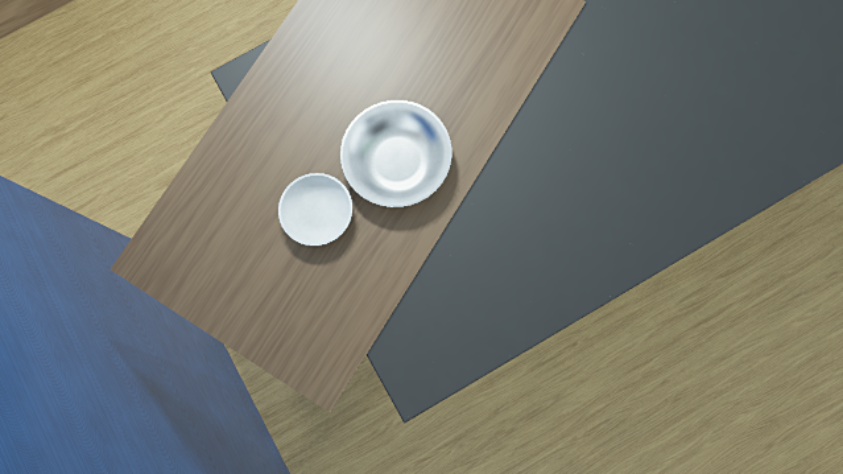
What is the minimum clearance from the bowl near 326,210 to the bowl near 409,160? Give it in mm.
10 mm.

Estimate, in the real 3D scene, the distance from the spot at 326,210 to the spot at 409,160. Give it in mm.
138 mm.

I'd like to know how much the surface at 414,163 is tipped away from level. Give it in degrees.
0 deg.

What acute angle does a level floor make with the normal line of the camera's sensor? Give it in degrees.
78 deg.

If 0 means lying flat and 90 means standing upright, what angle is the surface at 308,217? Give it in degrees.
1 deg.

